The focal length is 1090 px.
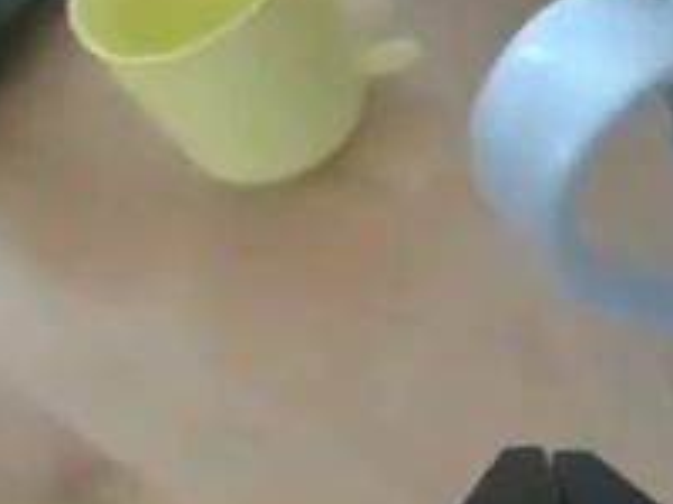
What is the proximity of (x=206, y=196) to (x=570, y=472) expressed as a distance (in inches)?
14.83

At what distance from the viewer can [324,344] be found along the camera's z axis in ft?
1.31

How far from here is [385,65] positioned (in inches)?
17.65

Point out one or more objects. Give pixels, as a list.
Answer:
- yellow-green mug [217, 28]

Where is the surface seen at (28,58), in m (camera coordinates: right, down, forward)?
(-0.146, -0.092, 0.552)

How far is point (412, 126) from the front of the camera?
0.44 meters

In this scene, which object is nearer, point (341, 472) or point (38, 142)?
point (341, 472)

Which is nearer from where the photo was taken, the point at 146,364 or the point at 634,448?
the point at 634,448

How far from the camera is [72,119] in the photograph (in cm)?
51.8

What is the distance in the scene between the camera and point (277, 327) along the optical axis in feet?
1.35

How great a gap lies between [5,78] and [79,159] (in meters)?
0.08

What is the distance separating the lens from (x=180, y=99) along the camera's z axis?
39.5cm

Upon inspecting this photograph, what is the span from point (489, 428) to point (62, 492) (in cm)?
16.3

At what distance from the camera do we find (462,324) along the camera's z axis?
1.254ft

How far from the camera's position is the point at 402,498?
357mm

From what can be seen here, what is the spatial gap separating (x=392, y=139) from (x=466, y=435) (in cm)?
13.3

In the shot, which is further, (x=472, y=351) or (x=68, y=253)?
(x=68, y=253)

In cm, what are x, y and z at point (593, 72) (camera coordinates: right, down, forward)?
(2.6, -1.8, 10.7)
